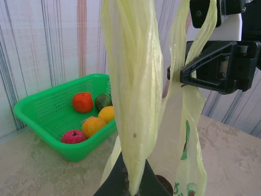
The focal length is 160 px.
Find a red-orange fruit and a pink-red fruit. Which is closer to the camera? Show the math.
Red-orange fruit: pixel (82, 102), depth ~ 55.2 cm
Pink-red fruit: pixel (73, 136), depth ~ 40.1 cm
Comparison: 40.1 < 55.2
Answer: pink-red fruit
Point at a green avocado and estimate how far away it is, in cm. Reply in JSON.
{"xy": [102, 101], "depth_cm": 57.6}
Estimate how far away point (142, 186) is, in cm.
6.1
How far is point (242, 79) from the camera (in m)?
0.205
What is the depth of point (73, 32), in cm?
54.6
